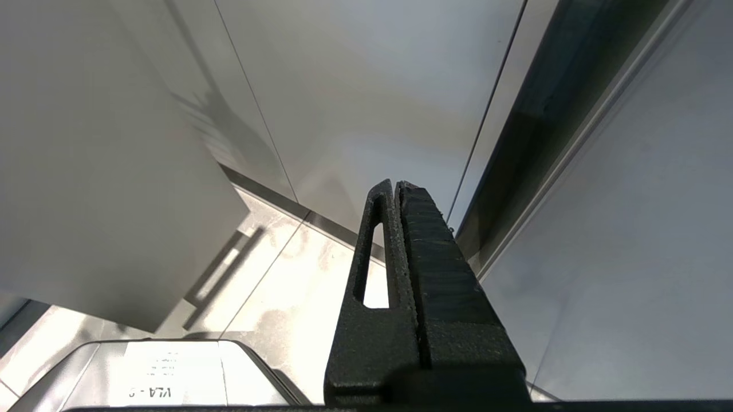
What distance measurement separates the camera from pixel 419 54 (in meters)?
0.346

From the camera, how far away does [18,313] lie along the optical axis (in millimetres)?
773

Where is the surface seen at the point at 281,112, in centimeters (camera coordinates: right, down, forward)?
(-13.1, -14.2, 54.4)

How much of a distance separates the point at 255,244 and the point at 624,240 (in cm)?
78.9

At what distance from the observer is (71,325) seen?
31.76 inches

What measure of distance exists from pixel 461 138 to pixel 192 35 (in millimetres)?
380

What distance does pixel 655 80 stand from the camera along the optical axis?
17.6cm

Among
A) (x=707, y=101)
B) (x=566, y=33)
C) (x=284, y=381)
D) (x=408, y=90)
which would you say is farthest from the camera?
(x=284, y=381)

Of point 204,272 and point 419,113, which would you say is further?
point 204,272

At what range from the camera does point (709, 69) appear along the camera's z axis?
0.169 meters

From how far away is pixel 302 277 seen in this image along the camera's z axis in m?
0.871

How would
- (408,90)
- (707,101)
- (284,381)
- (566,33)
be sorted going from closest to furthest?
(707,101)
(566,33)
(408,90)
(284,381)

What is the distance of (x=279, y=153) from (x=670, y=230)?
0.567 m

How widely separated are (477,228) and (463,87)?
0.275 m

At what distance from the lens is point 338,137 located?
52.8 cm

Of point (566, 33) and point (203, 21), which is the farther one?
point (203, 21)

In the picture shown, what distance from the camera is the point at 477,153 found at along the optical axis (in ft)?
1.391

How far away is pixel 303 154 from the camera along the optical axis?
0.623 metres

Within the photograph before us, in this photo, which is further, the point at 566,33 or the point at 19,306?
the point at 19,306

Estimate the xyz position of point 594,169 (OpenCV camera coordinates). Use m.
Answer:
(0.147, -0.025, 0.238)

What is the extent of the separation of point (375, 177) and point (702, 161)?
411 millimetres

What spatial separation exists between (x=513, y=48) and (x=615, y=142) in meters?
0.128

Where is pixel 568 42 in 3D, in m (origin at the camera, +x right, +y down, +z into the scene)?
(0.150, -0.125, 0.275)
